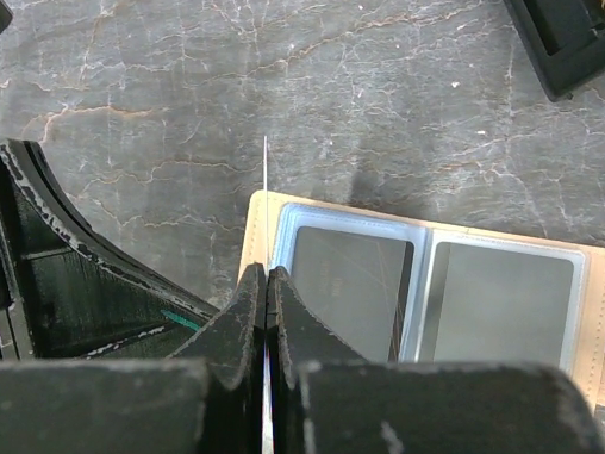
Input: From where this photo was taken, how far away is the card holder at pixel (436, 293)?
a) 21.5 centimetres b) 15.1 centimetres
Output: a
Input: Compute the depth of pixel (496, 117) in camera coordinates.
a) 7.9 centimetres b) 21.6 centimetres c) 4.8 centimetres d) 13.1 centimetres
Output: b
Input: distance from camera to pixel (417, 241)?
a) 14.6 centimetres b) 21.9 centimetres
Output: b
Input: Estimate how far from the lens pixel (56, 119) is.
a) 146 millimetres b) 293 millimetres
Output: b
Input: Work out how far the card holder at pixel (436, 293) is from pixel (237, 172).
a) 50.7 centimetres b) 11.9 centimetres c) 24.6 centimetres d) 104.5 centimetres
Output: b
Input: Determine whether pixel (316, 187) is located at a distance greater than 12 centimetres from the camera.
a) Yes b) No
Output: a
